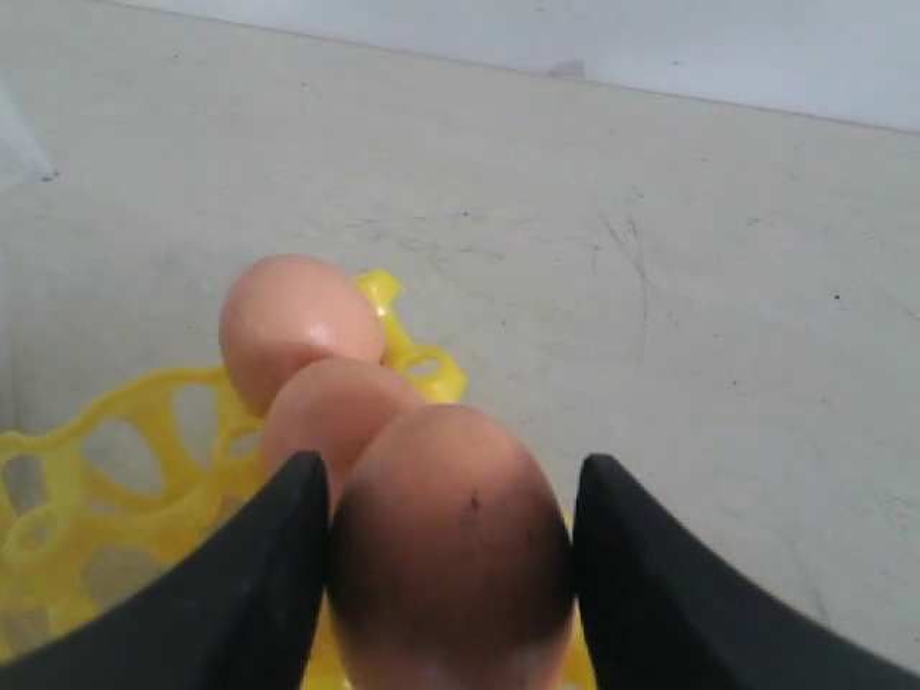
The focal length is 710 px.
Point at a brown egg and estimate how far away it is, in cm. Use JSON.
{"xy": [452, 578], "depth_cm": 9.6}
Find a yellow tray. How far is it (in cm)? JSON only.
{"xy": [94, 531], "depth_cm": 17.2}
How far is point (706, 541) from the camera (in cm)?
18.5
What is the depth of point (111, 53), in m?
0.50
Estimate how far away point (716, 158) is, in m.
0.30
